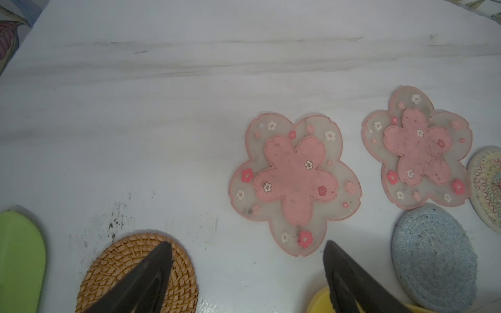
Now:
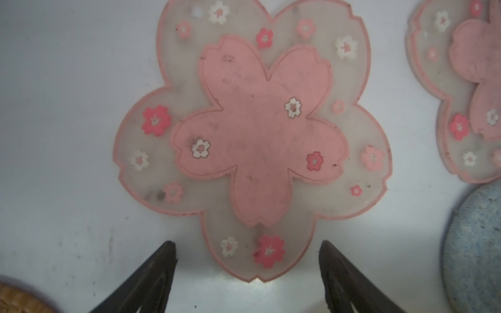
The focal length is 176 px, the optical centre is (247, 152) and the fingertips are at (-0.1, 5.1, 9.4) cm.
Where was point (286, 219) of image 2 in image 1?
[312, 221]
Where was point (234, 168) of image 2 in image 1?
[284, 196]
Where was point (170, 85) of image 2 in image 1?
[252, 158]
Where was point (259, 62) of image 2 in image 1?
[291, 145]
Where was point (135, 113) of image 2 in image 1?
[237, 172]
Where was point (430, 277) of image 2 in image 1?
[386, 262]
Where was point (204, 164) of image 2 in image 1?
[269, 194]
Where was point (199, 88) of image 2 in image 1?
[265, 159]
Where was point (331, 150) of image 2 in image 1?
[329, 184]
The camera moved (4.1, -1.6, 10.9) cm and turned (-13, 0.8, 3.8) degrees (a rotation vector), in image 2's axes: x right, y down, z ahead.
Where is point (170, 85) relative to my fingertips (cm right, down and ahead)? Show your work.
Match in image 1: (252, 158)
Lens distortion: small
Without the rotation = (252, 158) rotated by (13, -0.8, -3.8) degrees = (249, 117)
Disparity in x = 249 − 170 = 79 px
Pixels from centre = 249 − 247 = 2 px
Depth = (focal length × move right − pixels from centre × move ahead) ÷ disparity = (176 × 4.1 − 2 × 10.9) ÷ 79 = (721.6 − 21.8) ÷ 79 = 699.8 ÷ 79 = 8.9 cm
Right of the camera ≈ -3.9 cm
Down from the camera ≈ -3.2 cm
From the fingertips = (right, down, depth) − fingertips = (-3.9, -3.2, 8.9) − (-0.1, 5.1, 9.4) = (-3.8, -8.3, -0.5) cm
Would the fingertips close on that exact spot? no
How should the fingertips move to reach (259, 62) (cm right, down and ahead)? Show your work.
Match in image 1: (291, 145)
Lens distortion: small, but non-square pixels can throw off triangulation
Depth ≈ 9.9 cm
Right of the camera ≈ 0.7 cm
Down from the camera ≈ -4.7 cm
From the fingertips = (right, down, depth) − fingertips = (0.7, -4.7, 9.9) − (-0.1, 5.1, 9.4) = (0.8, -9.8, 0.5) cm
Would the fingertips close on that exact spot? no
